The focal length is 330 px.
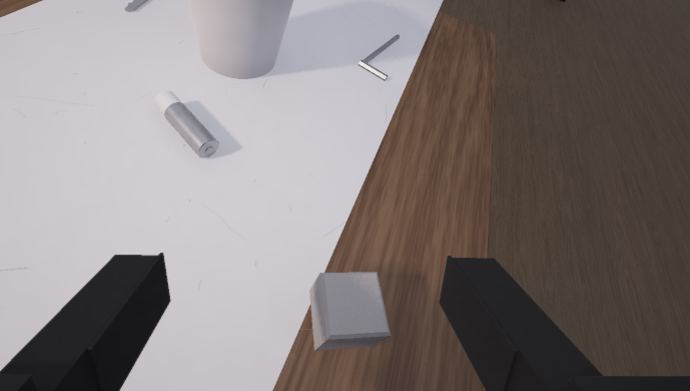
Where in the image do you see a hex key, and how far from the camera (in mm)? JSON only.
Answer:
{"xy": [374, 55], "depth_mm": 299}

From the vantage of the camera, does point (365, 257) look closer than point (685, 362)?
Yes

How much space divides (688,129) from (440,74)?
7.301 feet

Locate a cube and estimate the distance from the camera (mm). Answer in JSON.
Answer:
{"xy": [348, 311], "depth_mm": 142}

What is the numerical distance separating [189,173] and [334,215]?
0.088 meters

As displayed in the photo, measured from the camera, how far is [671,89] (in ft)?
6.821

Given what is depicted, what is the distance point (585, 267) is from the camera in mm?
1114

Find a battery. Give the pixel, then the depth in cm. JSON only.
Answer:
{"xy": [186, 124], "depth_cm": 18.7}

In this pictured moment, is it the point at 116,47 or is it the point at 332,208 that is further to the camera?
the point at 116,47

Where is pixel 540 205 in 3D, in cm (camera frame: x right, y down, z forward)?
(65.8, 3.0, 121.9)

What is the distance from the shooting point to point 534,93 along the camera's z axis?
165.1cm

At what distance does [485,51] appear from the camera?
36.8 cm

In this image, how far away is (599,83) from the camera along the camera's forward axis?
1.890m

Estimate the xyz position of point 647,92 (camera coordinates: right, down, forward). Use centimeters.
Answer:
(163.6, -56.6, 197.4)

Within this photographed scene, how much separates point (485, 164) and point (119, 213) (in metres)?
0.243

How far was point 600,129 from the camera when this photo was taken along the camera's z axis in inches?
63.55

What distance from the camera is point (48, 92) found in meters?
0.188

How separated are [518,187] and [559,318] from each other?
0.440 m

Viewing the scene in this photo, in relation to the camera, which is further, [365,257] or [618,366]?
[618,366]

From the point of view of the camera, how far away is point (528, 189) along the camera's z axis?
1.247 metres
